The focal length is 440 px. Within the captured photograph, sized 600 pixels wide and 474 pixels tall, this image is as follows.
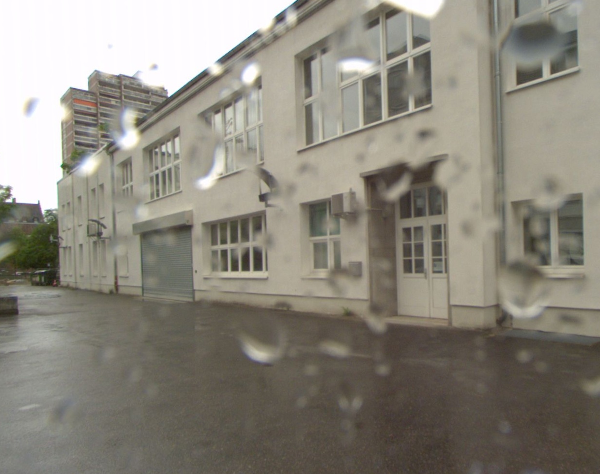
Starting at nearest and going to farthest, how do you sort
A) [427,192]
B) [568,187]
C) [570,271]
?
[568,187], [570,271], [427,192]

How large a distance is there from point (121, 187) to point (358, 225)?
20594 millimetres

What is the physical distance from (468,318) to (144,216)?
62.6ft

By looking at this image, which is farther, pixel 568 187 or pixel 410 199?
pixel 410 199

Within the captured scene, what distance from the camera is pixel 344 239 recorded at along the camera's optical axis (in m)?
11.2

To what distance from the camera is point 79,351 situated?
9.60 metres

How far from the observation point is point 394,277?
10.8 m

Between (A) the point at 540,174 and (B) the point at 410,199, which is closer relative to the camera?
(A) the point at 540,174

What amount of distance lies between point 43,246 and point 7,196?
39.2m

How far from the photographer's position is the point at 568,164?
7211 mm

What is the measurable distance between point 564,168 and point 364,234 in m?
4.88

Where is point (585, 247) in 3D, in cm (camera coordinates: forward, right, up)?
(695, 491, -17)

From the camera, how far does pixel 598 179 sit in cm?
682

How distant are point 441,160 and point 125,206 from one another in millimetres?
23009

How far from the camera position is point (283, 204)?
13518 millimetres

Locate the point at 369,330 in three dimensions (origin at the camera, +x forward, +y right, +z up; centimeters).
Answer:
(977, 162, -212)

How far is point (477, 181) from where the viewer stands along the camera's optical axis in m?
8.07

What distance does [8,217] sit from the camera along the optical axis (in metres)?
50.7

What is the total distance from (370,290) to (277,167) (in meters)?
5.18

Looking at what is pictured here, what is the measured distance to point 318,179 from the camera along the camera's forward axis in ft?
39.7

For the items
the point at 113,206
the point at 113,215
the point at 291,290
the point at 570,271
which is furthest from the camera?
the point at 113,215

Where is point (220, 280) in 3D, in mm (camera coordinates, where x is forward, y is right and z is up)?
(16814, -2809, -1651)
